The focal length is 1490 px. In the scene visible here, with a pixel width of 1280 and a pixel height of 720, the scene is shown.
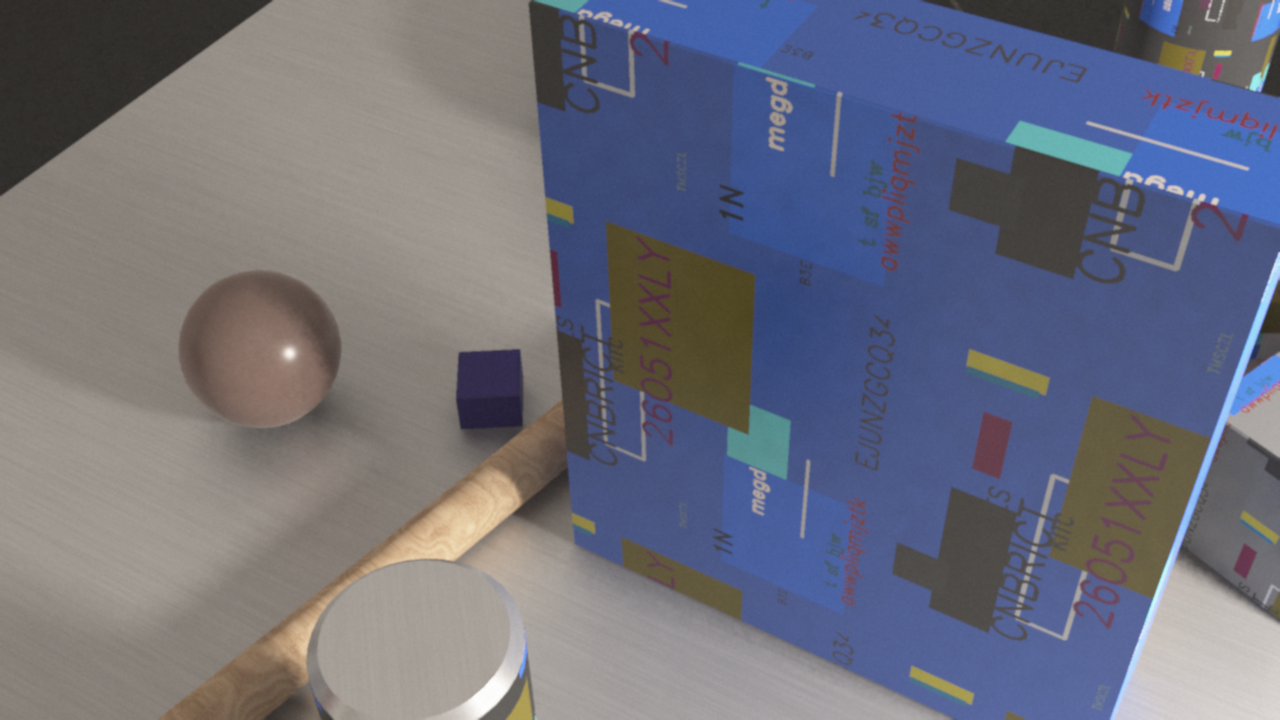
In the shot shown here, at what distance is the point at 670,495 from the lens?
568mm

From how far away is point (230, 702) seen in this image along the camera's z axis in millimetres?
548

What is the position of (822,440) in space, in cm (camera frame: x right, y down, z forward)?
(6.1, 2.7, 50.1)

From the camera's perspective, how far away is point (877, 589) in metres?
0.54

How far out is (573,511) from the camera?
2.004 ft

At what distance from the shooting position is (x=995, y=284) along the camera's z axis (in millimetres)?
420

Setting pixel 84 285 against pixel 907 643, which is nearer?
pixel 907 643

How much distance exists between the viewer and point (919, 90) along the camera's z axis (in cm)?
40.7

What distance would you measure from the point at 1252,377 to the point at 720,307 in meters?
0.24

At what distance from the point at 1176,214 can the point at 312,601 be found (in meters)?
0.36

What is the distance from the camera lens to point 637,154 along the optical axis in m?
0.46

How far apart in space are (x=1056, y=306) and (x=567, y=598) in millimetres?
267

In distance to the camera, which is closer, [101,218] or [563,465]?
[563,465]

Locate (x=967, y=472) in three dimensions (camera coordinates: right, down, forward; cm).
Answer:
(10.4, 3.6, 47.4)

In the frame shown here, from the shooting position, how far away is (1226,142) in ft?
1.27

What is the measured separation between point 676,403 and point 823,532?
7.0 centimetres

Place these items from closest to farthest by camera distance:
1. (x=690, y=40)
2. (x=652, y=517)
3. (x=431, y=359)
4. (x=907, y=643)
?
1. (x=690, y=40)
2. (x=907, y=643)
3. (x=652, y=517)
4. (x=431, y=359)
